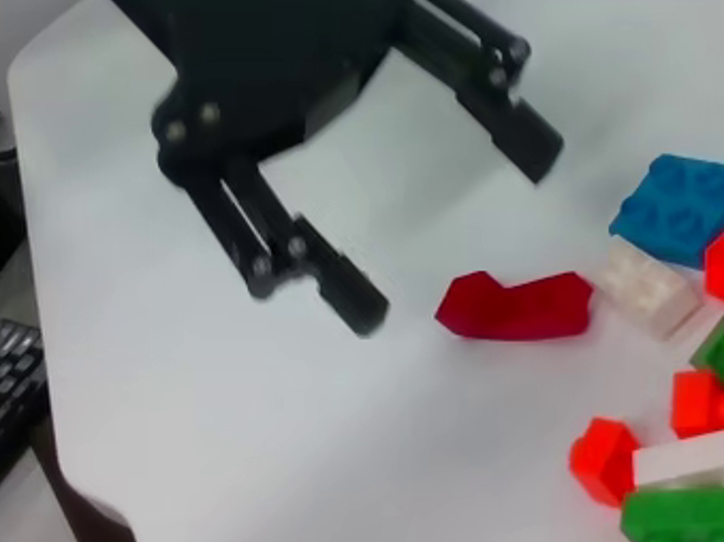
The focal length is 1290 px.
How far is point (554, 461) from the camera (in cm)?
34.7
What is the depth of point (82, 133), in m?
0.663
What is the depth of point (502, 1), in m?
0.524
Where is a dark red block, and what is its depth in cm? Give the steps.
Location: (511, 308)
Endpoints: (514, 284), (514, 340)
Span in the image = 340 - 284 = 56 px
Real span ~ 1.8 cm
Depth = focal length * real span / span in the image = 1290 * 1.8 / 56 = 41.5 cm
